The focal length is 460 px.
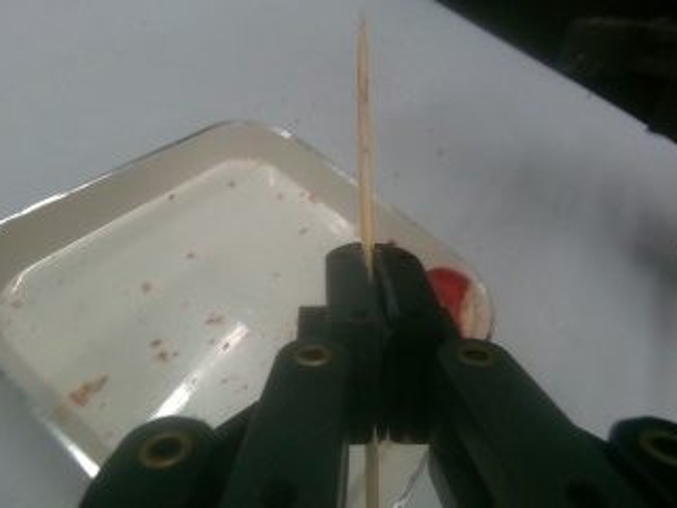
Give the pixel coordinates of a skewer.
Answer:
[362, 128]

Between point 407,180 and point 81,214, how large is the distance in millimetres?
165

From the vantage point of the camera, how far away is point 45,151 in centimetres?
19.1

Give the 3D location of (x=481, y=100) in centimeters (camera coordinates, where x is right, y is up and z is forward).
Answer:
(10.8, 11.6, 35.1)

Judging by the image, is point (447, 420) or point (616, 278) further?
point (616, 278)

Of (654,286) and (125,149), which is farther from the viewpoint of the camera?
(654,286)

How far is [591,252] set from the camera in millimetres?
271

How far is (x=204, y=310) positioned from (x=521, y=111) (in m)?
0.302

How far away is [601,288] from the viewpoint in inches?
9.94

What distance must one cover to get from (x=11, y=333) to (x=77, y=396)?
0.099 feet

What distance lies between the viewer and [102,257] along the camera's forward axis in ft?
0.541

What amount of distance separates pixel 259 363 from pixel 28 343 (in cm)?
7.2

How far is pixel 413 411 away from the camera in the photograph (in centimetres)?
7.4

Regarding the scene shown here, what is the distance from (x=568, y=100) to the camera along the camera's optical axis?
1.305 feet

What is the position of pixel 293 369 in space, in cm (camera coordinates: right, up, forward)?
(-0.7, -1.7, 6.6)

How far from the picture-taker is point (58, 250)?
0.525ft

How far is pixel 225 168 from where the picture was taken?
214mm

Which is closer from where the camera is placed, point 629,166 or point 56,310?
point 56,310
